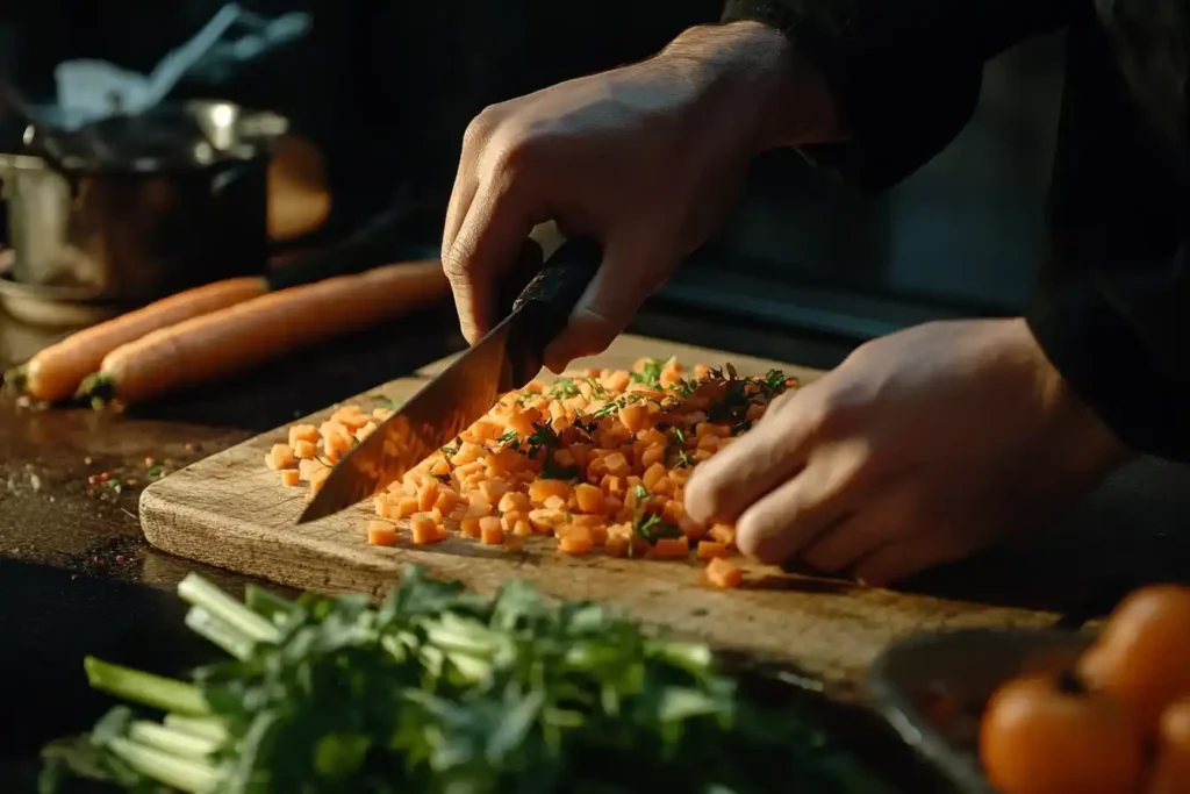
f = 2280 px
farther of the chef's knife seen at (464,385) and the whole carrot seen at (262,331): The whole carrot
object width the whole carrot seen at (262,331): 3 cm
